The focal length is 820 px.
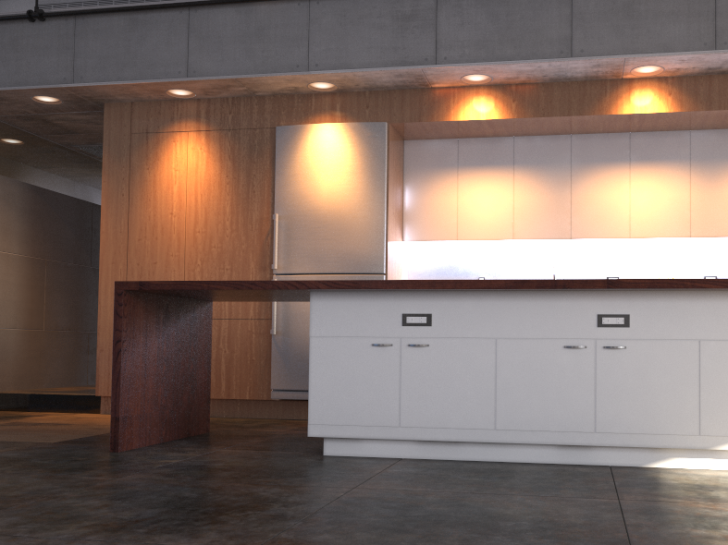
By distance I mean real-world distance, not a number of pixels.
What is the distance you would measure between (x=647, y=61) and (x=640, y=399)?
294cm

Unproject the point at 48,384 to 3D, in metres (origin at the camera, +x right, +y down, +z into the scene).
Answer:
(-3.13, 1.13, 8.40)

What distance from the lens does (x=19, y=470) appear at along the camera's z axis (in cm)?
398

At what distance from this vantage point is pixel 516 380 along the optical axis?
4236 mm

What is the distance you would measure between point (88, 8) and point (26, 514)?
203 inches

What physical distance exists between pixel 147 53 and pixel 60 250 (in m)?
2.74

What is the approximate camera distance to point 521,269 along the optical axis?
7.15 m

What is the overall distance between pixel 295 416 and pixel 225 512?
12.6ft

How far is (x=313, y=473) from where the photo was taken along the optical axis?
12.7 feet

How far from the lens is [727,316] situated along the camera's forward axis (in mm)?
3993

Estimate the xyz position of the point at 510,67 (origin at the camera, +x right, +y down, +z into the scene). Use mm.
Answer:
(1098, -1537, 6162)

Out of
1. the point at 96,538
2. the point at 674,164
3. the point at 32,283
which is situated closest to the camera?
the point at 96,538

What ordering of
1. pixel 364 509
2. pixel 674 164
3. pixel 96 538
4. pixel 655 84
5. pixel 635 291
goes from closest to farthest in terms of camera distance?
1. pixel 96 538
2. pixel 364 509
3. pixel 635 291
4. pixel 655 84
5. pixel 674 164

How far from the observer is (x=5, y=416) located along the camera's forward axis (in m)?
7.00

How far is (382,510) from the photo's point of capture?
299 centimetres

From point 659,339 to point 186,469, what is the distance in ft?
8.01

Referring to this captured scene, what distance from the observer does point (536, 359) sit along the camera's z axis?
4.22 meters

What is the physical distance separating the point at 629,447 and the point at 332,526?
203 cm

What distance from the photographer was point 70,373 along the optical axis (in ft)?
28.7

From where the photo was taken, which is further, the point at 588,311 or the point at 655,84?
the point at 655,84

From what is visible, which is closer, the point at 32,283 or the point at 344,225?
the point at 344,225

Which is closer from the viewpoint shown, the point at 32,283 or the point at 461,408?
the point at 461,408

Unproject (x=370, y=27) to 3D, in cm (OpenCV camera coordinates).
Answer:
(5, -187, 636)
